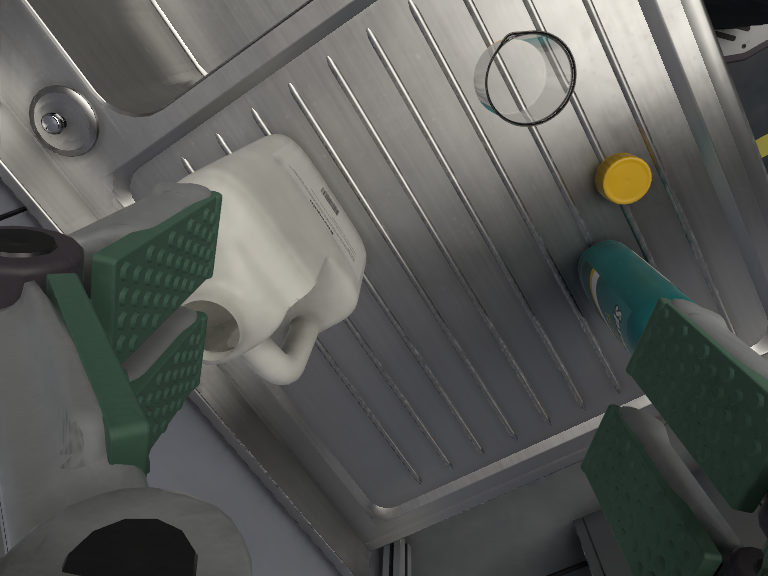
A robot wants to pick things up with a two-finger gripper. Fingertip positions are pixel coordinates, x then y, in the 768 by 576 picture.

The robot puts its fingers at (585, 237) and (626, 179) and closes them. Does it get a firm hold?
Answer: No

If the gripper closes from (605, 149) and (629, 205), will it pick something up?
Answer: Yes

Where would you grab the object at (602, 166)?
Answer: [[599, 207], [639, 145]]

